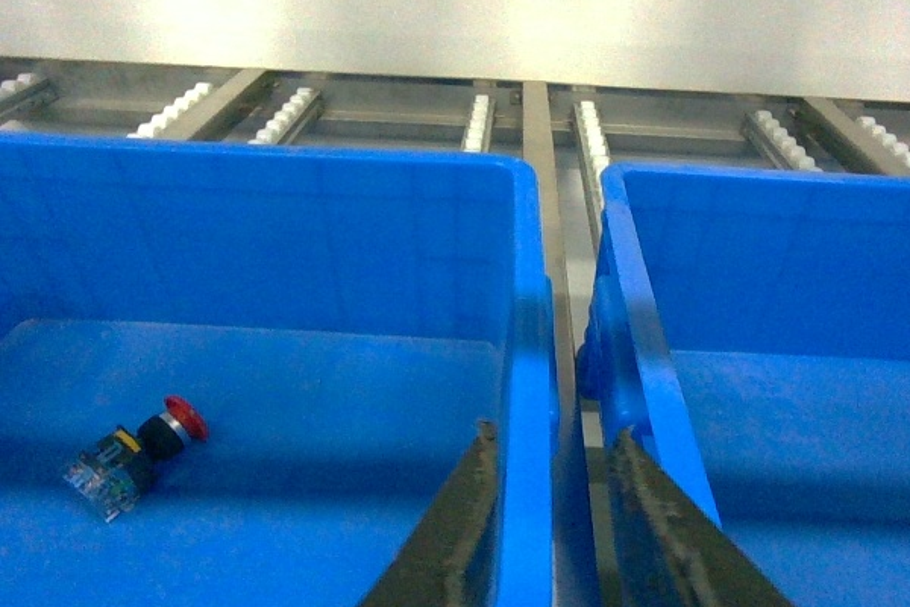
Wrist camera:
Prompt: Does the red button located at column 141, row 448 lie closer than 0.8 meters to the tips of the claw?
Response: yes

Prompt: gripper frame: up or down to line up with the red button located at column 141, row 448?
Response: down

